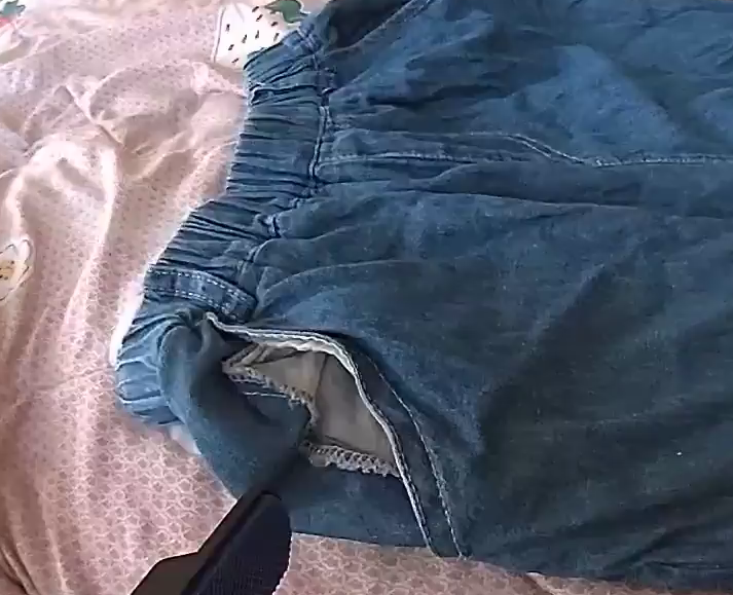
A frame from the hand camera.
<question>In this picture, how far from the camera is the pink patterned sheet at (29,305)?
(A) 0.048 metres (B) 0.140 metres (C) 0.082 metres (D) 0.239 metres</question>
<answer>(D)</answer>
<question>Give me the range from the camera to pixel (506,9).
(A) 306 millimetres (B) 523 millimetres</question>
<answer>(A)</answer>
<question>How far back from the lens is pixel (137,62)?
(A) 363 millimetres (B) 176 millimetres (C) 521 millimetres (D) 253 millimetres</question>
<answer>(A)</answer>
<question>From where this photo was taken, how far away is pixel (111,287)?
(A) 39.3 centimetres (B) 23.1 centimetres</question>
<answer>(B)</answer>
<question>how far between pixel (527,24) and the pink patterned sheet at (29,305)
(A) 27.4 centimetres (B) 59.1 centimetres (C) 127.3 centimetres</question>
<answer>(A)</answer>
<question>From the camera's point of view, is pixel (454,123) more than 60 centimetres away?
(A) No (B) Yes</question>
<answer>(A)</answer>
